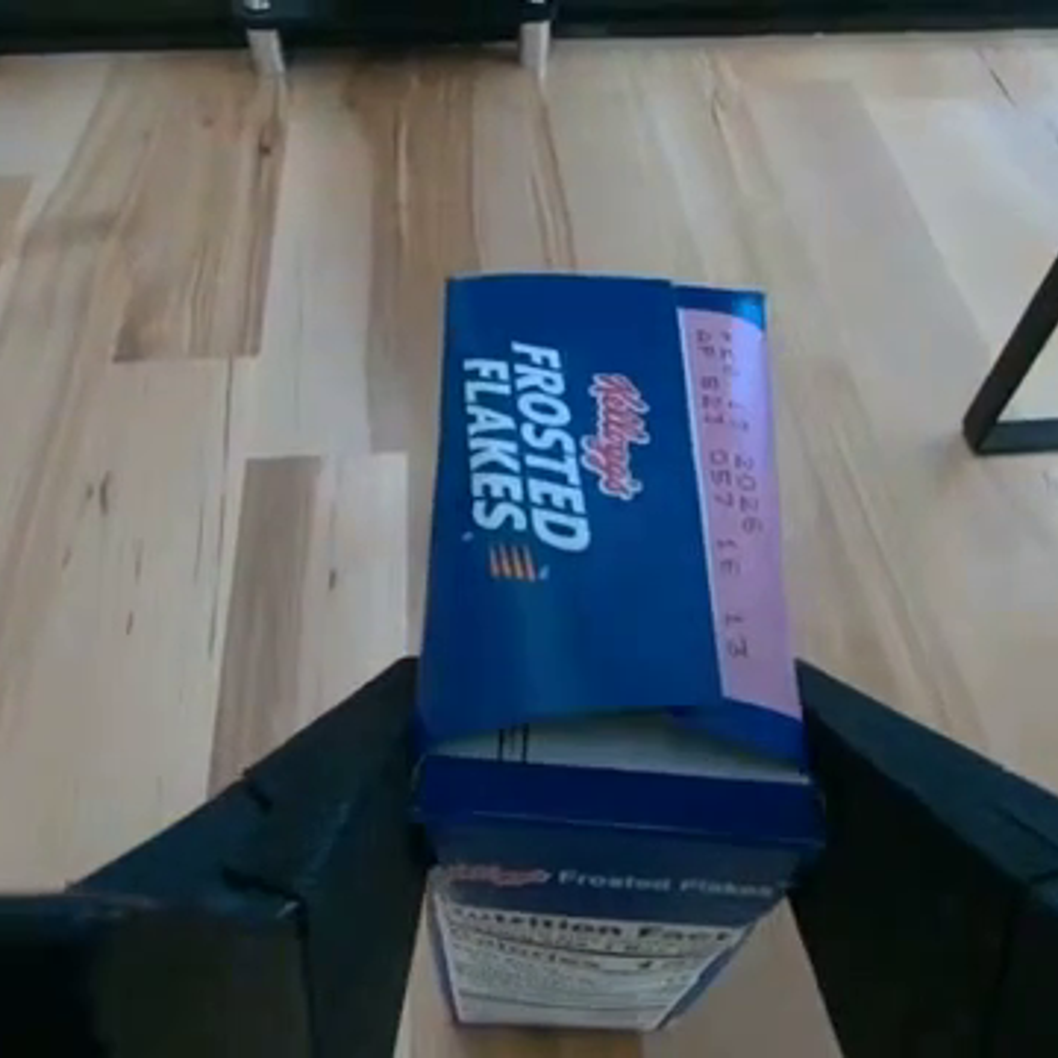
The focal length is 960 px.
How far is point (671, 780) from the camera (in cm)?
8.3
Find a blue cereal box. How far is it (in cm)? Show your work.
Position in the image: (618, 794)
Edge pixels: (421, 653), (789, 653)
Size in pixels = 789 − 421 = 368 px
Real size ≈ 3.4 cm
Distance from the camera = focal length × real size / size in pixels = 960 × 3.4 / 368 = 8.9 cm
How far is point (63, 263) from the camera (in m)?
0.311
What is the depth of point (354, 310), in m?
0.299
